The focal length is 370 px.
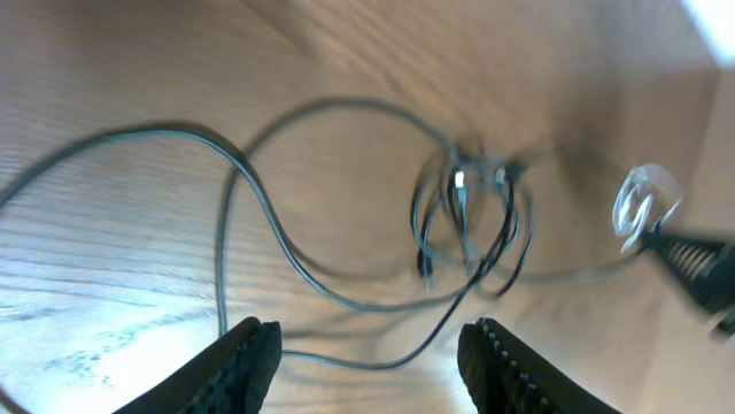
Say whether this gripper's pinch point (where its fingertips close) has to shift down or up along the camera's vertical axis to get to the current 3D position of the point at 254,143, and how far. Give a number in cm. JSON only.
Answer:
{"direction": "up", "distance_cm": 7.7}

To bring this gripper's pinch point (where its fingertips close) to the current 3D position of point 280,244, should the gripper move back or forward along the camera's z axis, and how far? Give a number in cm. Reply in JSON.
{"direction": "forward", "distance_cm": 17.7}

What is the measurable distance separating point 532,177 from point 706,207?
24.01 inches

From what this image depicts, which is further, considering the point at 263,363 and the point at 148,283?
the point at 148,283

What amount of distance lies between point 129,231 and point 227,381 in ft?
0.599

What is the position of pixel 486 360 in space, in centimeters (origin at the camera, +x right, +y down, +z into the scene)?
(2.7, 3.5, 8.6)

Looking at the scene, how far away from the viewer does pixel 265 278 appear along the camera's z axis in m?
0.270

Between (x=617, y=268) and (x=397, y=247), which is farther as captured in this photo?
(x=617, y=268)

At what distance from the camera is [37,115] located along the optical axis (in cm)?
18.5

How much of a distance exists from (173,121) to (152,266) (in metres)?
0.089

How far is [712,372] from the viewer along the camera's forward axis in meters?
0.753

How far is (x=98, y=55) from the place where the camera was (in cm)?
19.6

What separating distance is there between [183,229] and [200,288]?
41 mm

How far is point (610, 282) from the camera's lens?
0.632 meters

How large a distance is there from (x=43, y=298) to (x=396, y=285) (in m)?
0.250

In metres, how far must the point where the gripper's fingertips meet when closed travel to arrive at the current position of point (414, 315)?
0.282

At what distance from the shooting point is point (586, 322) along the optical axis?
0.600m

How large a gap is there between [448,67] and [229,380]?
0.328 meters

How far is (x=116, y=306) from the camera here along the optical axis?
218mm

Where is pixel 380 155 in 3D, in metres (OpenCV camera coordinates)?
(0.009, -0.043, 0.312)

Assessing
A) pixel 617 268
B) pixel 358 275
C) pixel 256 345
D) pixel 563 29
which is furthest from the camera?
pixel 617 268

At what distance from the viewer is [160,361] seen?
0.237 meters

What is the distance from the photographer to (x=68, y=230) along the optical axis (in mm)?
200

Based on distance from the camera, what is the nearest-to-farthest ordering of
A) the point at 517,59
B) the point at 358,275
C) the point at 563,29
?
the point at 358,275, the point at 517,59, the point at 563,29

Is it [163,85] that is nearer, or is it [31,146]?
[31,146]

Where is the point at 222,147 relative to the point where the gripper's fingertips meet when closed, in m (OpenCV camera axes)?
(-0.094, -0.072, 0.143)

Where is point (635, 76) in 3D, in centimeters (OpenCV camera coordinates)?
(40.9, -20.2, 56.8)
